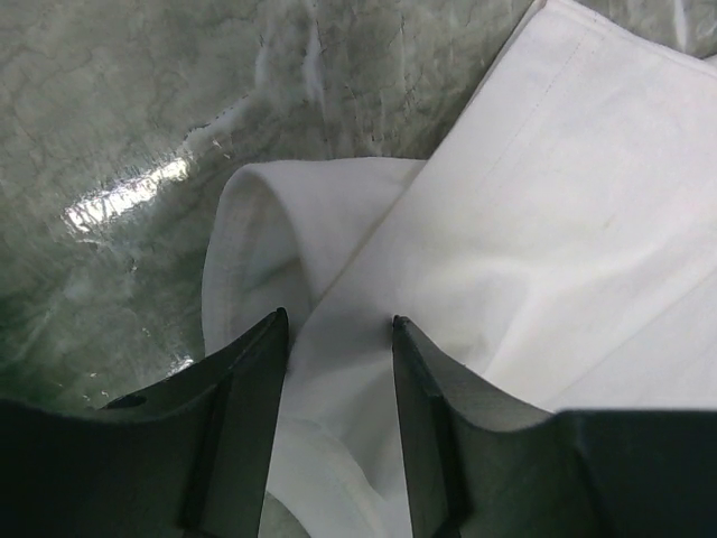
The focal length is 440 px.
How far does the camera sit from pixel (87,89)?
About 12.2 centimeters.

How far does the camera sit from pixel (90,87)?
About 12.2 centimeters.

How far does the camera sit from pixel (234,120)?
About 13.5 centimeters.

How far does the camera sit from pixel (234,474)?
About 8.8 centimeters.

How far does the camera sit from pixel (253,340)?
About 11.4 centimeters.

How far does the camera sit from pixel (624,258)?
About 18.7 centimeters.

